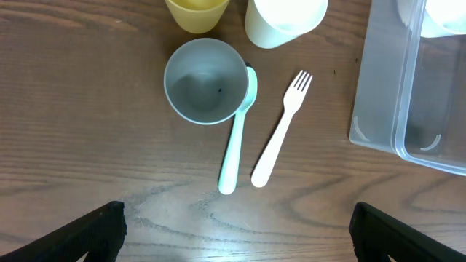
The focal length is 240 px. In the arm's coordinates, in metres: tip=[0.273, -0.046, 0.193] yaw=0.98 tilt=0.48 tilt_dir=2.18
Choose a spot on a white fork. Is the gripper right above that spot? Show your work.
White fork: at (295, 94)
Going straight down, the gripper lands at: (202, 157)
Offset right in the picture ≈ 0.118 m
Offset up in the picture ≈ 0.083 m
Picture right, in the arm's axes = (cos(yaw), sin(yaw)) = (cos(0.98), sin(0.98)) = (0.557, 0.830)
Picture up, in the arm's axes = (-sin(yaw), cos(yaw)) = (-0.830, 0.557)
Move = offset right × picture right + offset up × picture up = 0.118 × (0.557, 0.830) + 0.083 × (-0.830, 0.557) = (-0.003, 0.144) m
Target = tip + move = (0.273, -0.046) + (-0.003, 0.144) = (0.270, 0.098) m
Distance to move = √((-0.003)² + 0.144²) = 0.144 m
Lined up (within 0.02 m)? 0.144 ≥ 0.02, so no
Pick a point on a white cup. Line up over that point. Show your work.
White cup: at (280, 19)
Going straight down, the gripper lands at: (202, 157)
Offset right in the picture ≈ 0.065 m
Offset up in the picture ≈ 0.139 m
Picture right, in the arm's axes = (cos(yaw), sin(yaw)) = (cos(0.98), sin(0.98)) = (0.557, 0.830)
Picture up, in the arm's axes = (-sin(yaw), cos(yaw)) = (-0.830, 0.557)
Move = offset right × picture right + offset up × picture up = 0.065 × (0.557, 0.830) + 0.139 × (-0.830, 0.557) = (-0.079, 0.131) m
Target = tip + move = (0.273, -0.046) + (-0.079, 0.131) = (0.194, 0.085) m
Distance to move = √((-0.079)² + 0.131²) = 0.153 m
Lined up before moving (within 0.02 m)? 0.153 ≥ 0.02, so no
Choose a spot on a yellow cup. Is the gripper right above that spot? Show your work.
Yellow cup: at (196, 14)
Going straight down, the gripper lands at: (202, 157)
Offset right in the picture ≈ -0.012 m
Offset up in the picture ≈ 0.141 m
Picture right, in the arm's axes = (cos(yaw), sin(yaw)) = (cos(0.98), sin(0.98)) = (0.557, 0.830)
Picture up, in the arm's axes = (-sin(yaw), cos(yaw)) = (-0.830, 0.557)
Move = offset right × picture right + offset up × picture up = -0.012 × (0.557, 0.830) + 0.141 × (-0.830, 0.557) = (-0.124, 0.069) m
Target = tip + move = (0.273, -0.046) + (-0.124, 0.069) = (0.149, 0.023) m
Distance to move = √((-0.124)² + 0.069²) = 0.142 m
Lined up (within 0.02 m)? 0.142 ≥ 0.02, so no
